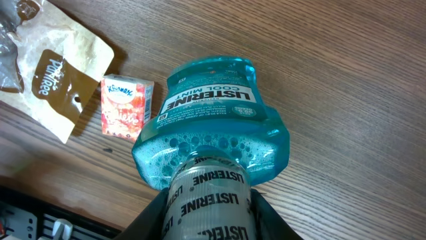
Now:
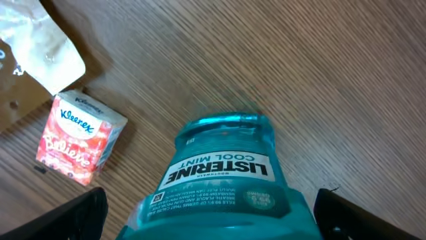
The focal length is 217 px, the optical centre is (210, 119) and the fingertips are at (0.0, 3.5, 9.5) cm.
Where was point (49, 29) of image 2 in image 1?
[82, 33]
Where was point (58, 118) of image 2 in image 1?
[107, 93]
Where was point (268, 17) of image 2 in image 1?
out of view
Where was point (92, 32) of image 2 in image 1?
[109, 27]
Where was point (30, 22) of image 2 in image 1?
[71, 33]
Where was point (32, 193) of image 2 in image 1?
[109, 172]
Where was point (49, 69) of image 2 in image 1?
[91, 63]
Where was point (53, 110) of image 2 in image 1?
[102, 89]
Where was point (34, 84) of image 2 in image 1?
[85, 78]
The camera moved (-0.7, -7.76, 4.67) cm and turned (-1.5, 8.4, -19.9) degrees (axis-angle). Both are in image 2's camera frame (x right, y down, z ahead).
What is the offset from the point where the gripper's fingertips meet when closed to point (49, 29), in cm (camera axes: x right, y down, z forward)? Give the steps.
In image 1: (82, 33)
Lens distortion: small
Corrected for the turn = (82, 33) rotated by (1.5, -8.4, 19.9) degrees = (77, -31)
Shift in y = -31 - 29 = -60 px
Pixels from centre = -31 - 119 = -150 px
Depth = (focal length · move down - pixels from centre · move ahead) / shift = (217 · (-7.76) - (-150) · 4.67) / (-60) = (-1683.92 - (-700.5)) / (-60) = -983.42 / (-60) = 16.4 cm
Right of the camera ≈ -12.4 cm
Down from the camera ≈ -6.9 cm
From the fingertips = (right, down, depth) - fingertips = (-12.4, -6.9, 16.4) - (0.0, 3.5, 9.5) = (-12.4, -10.4, 6.9) cm
Would closing now pinch that exact spot? no
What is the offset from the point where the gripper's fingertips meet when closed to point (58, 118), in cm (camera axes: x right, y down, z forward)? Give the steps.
In image 1: (107, 93)
Lens distortion: small
Corrected for the turn = (107, 93) rotated by (1.5, -8.4, 19.9) degrees = (83, 43)
Shift in y = 43 - 118 = -75 px
Pixels from centre = 43 - 119 = -76 px
Depth = (focal length · move down - pixels from centre · move ahead) / shift = (217 · (-7.76) - (-76) · 4.67) / (-75) = (-1683.92 - (-354.92)) / (-75) = -1329 / (-75) = 17.7 cm
Right of the camera ≈ -12.6 cm
Down from the camera ≈ -0.1 cm
From the fingertips = (right, down, depth) - fingertips = (-12.6, -0.1, 17.7) - (0.0, 3.5, 9.5) = (-12.6, -3.6, 8.2) cm
Would closing now pinch that exact spot? no
